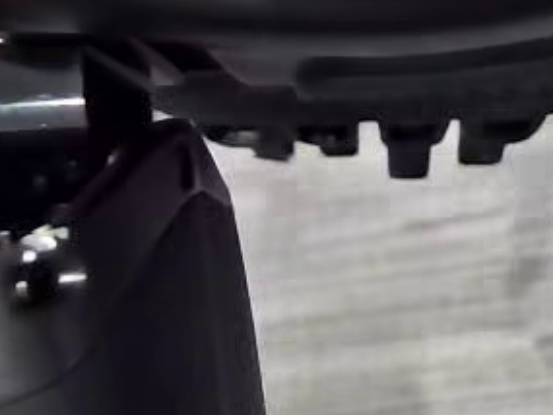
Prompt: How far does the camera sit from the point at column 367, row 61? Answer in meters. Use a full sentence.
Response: From where the picture was taken, the point at column 367, row 61 is about 0.063 m away.

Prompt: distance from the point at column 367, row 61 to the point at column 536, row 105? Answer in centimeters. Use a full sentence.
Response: From the point at column 367, row 61 to the point at column 536, row 105 it is 2.8 cm.

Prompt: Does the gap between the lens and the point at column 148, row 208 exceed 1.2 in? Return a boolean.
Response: true

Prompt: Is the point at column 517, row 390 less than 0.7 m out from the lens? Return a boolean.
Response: true

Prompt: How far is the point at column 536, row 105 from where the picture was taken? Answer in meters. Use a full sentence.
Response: In this image, the depth of the point at column 536, row 105 is roughly 0.076 m.

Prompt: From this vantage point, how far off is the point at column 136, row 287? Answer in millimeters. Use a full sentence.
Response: The point at column 136, row 287 lies at roughly 64 mm from the camera.

